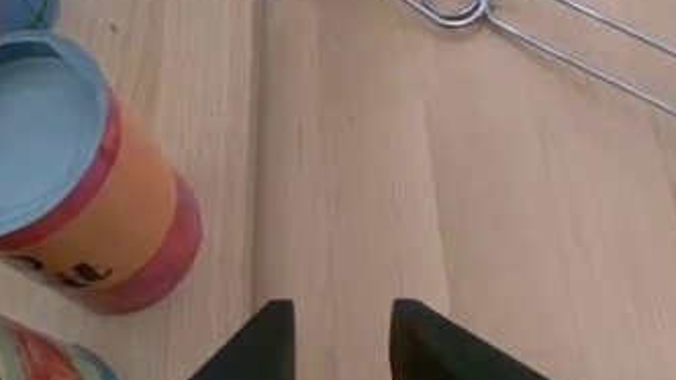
The point at [356, 5] has a depth from the camera of 33.9 centimetres.
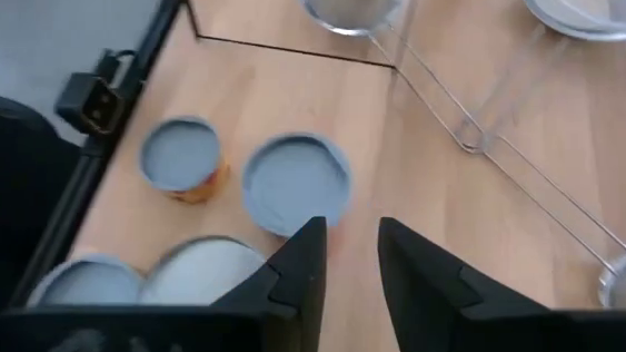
The point at [467, 197] has a depth from the camera of 33.4 centimetres.
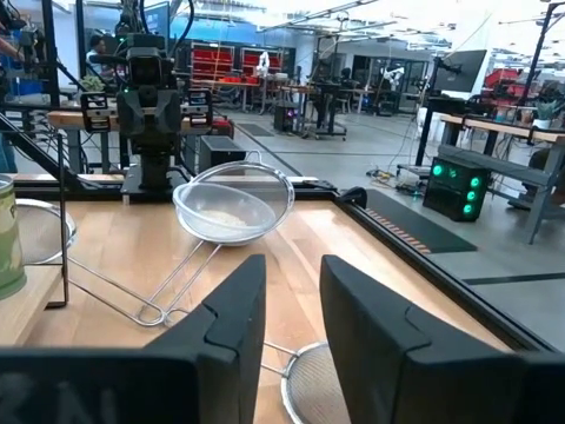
The point at [228, 284] has a depth from the camera of 8.3 centimetres.
